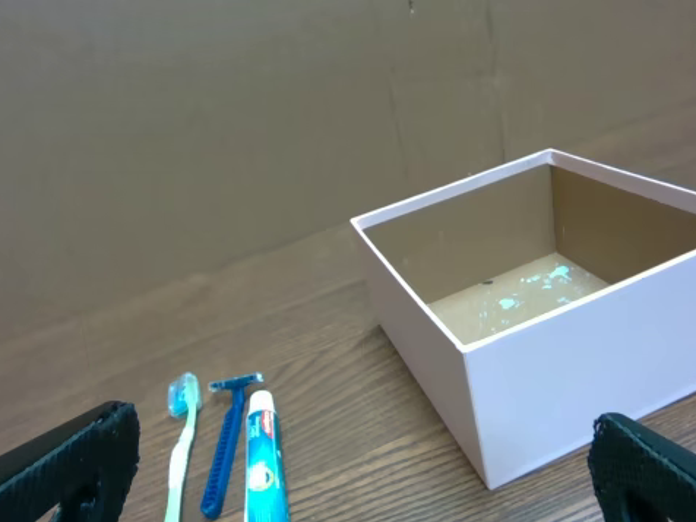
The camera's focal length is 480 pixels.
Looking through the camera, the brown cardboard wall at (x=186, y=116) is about 53.8 cm away.
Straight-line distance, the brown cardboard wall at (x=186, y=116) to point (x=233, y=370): 29.6 cm.
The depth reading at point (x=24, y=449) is 7.2 cm.
